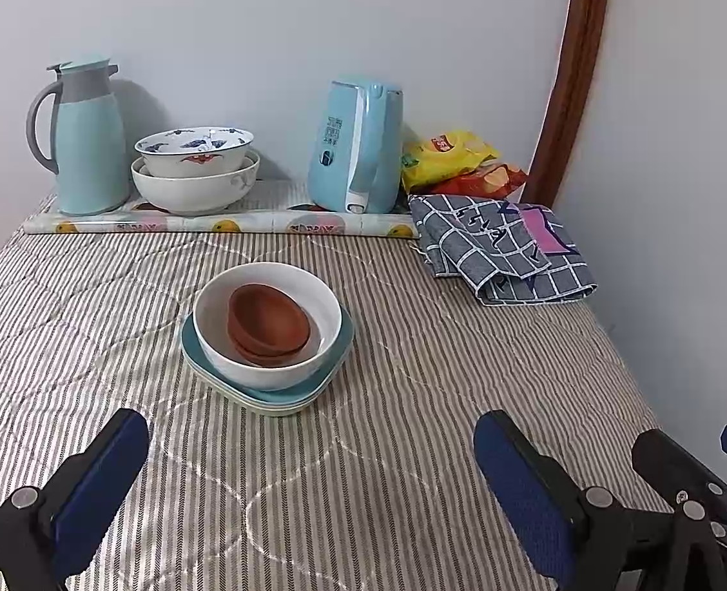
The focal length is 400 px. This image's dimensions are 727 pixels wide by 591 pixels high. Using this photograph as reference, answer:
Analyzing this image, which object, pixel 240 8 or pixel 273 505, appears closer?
pixel 273 505

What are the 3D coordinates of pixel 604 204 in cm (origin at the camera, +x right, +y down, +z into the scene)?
(46.8, -17.2, 64.6)

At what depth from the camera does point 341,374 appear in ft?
1.242

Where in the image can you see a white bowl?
[267, 362]

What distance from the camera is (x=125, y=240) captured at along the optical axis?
0.469 meters

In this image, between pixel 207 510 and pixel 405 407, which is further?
pixel 405 407

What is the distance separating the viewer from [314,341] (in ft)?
1.113

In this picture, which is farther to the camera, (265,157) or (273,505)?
(265,157)

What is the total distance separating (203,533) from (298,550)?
0.071 metres

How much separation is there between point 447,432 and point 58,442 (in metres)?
0.349

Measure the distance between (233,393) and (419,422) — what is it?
167 millimetres

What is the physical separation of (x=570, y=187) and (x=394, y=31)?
0.468 m

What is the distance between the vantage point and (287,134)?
2.120 ft

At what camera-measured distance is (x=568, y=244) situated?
0.582 m

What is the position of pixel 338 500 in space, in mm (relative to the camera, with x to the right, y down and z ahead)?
(-15, 159, 279)

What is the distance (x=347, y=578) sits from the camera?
0.231 metres

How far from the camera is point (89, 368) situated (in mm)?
313

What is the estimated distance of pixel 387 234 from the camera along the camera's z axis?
1.869 feet
